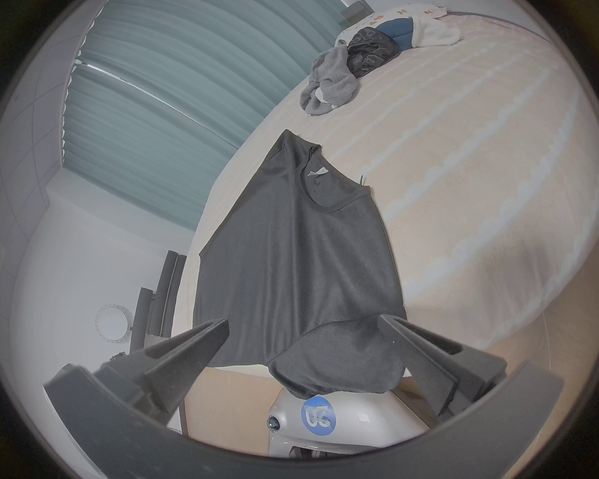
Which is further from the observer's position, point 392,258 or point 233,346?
point 233,346

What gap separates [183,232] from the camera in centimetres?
226.8

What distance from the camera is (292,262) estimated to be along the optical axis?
217mm

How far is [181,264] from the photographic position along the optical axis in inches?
78.43

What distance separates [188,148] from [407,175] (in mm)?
1997

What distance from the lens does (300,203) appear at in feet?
0.86

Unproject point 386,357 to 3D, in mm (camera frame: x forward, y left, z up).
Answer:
(107, -73, -98)

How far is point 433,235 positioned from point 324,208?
13.8 cm

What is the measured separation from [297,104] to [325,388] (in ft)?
2.80

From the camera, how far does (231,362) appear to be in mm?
246

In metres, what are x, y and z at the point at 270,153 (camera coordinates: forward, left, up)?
(0.395, 0.074, 0.228)

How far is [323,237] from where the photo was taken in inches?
7.92

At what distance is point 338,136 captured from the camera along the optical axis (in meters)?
0.27

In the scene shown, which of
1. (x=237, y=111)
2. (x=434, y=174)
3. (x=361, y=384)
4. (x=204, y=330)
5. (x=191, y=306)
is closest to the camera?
(x=204, y=330)

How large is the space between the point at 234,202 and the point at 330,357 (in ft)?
1.68

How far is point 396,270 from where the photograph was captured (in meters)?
0.13

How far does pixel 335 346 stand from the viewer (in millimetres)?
138

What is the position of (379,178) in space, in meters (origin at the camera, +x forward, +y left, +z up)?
(0.180, -0.099, 0.075)

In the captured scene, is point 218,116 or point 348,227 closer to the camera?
point 348,227

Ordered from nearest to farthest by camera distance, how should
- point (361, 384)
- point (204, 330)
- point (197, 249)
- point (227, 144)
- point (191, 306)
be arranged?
point (204, 330), point (361, 384), point (191, 306), point (197, 249), point (227, 144)

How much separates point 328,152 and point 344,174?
0.08 m

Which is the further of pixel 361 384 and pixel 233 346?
pixel 233 346

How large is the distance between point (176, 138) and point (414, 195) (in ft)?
6.71
